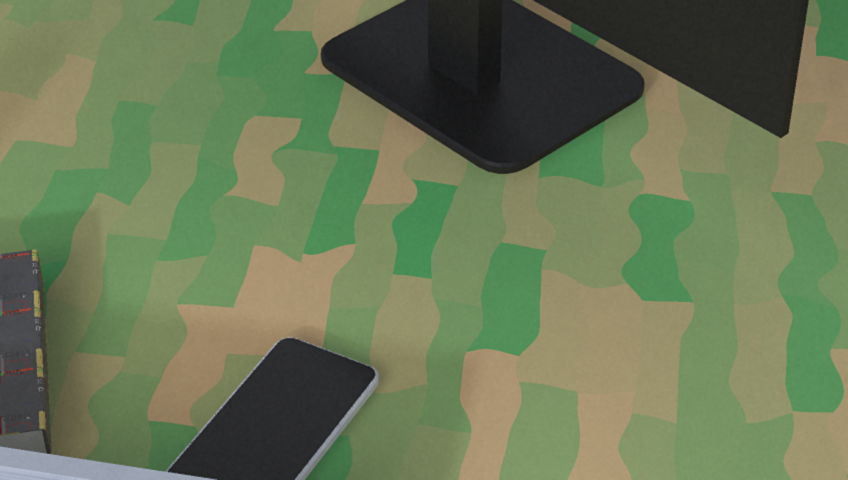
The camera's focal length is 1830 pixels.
The spot at pixel <389, 273> is at a depth of 126 cm.
The spot at pixel <658, 74> is at a depth of 144 cm.
The spot at pixel <634, 63> is at a depth of 145 cm.
The spot at pixel <707, 46> is at a depth of 123 cm.
The spot at pixel <26, 100> is at a depth of 142 cm.
The spot at pixel <308, 450> is at a depth of 113 cm.
